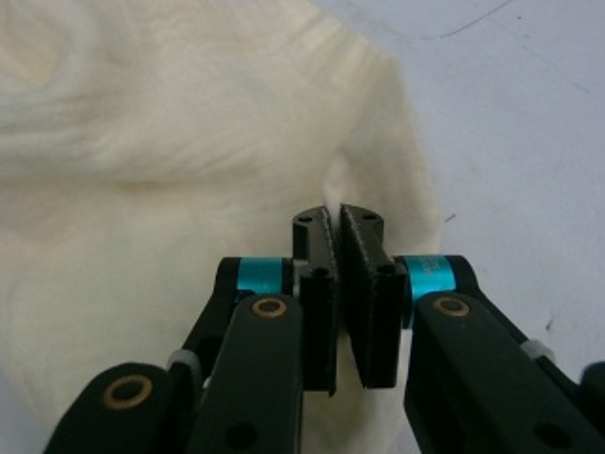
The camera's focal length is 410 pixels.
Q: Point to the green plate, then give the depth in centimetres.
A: green plate not found
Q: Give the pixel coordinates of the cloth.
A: (125, 161)
